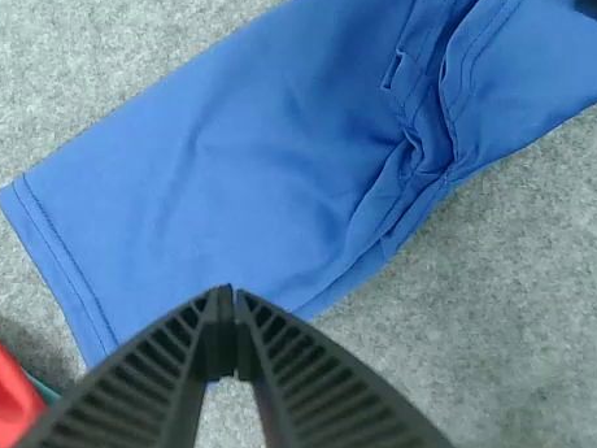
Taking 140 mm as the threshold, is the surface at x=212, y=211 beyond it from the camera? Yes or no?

Yes.

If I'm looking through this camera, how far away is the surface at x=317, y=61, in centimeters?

Approximately 29.6 cm.

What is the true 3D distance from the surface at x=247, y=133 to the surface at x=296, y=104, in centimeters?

I get 2.9 cm.

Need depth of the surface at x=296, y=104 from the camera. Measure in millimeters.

297 mm.

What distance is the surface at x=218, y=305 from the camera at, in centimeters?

Roughly 12.6 cm from the viewpoint.

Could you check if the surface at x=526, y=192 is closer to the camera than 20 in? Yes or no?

Yes.

